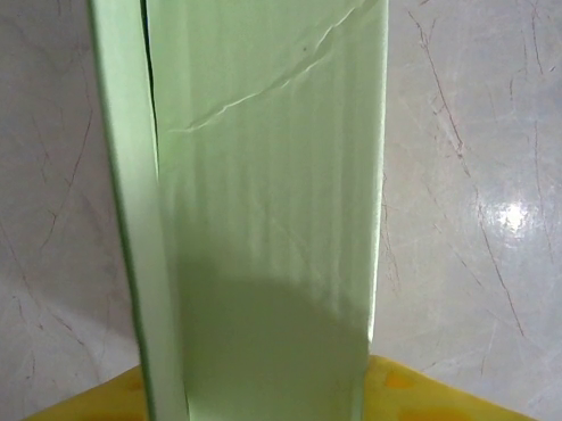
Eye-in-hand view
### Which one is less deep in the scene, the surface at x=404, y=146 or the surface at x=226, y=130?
The surface at x=226, y=130 is closer.

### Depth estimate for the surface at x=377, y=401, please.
Close to 2.8 inches.

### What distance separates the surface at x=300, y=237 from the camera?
It's roughly 3.1 inches from the lens.

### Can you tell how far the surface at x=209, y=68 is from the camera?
2.9 inches.

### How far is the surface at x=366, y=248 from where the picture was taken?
3.1 inches, roughly.

